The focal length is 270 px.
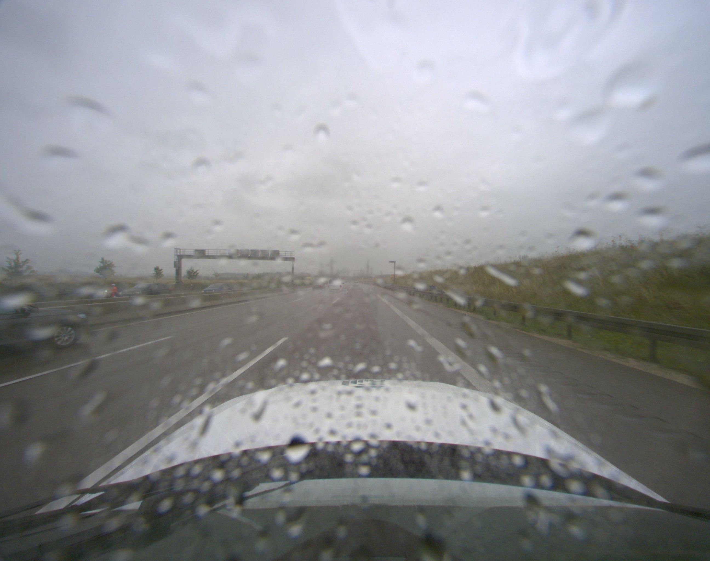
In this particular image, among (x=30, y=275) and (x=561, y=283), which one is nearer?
(x=561, y=283)

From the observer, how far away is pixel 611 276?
10992 mm

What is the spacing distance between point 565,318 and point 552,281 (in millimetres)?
8657

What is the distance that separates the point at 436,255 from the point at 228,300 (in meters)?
18.3

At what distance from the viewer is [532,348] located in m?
5.85

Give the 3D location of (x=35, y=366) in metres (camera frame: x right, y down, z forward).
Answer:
(-6.17, 1.65, 5.05)

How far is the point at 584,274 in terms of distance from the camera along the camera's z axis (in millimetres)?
12596

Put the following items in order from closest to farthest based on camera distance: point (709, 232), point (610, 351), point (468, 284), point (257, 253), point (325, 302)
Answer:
point (610, 351)
point (709, 232)
point (468, 284)
point (257, 253)
point (325, 302)

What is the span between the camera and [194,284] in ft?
168

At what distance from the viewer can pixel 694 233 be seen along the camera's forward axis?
10.1 m

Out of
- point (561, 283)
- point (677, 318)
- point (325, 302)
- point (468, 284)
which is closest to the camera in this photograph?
point (677, 318)

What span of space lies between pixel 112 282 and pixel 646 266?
1963 inches

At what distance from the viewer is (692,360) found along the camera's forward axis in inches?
224

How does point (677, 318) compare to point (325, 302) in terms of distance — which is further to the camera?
point (325, 302)

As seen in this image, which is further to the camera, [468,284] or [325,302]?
[325,302]

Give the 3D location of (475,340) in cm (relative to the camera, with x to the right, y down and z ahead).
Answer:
(295, 153, 676)

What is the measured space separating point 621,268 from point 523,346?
8.64 m

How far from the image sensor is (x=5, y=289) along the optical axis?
933 inches

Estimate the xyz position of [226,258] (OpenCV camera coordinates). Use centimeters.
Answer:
(-2256, -344, 4500)

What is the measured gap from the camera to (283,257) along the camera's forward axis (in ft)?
147

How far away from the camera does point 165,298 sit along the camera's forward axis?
657 inches

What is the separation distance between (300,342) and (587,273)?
13755 mm

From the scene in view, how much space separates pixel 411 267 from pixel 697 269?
1811 centimetres
